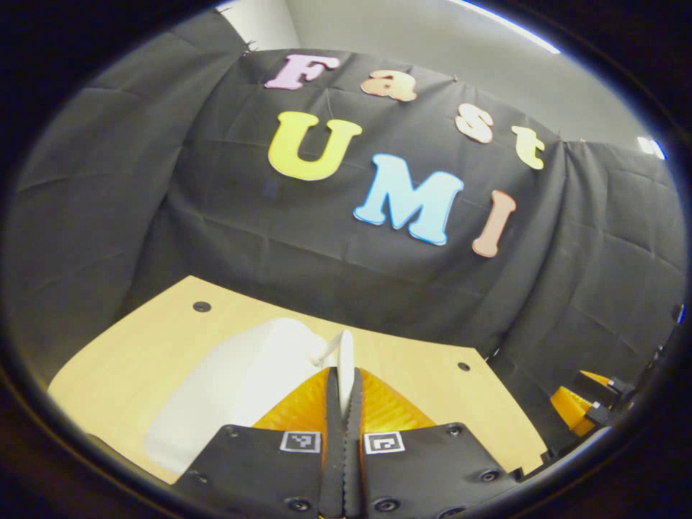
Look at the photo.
distance camera the surface at [200, 118]
In cm, please.
Answer:
81.4
Do you have the table in sight? Return a boolean.
Answer:
true
Okay, the surface at [387, 370] versus the surface at [441, 153]: which one's closer to the camera?
Answer:
surface at [387, 370]
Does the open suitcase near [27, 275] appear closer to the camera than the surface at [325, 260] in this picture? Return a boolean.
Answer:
not visible
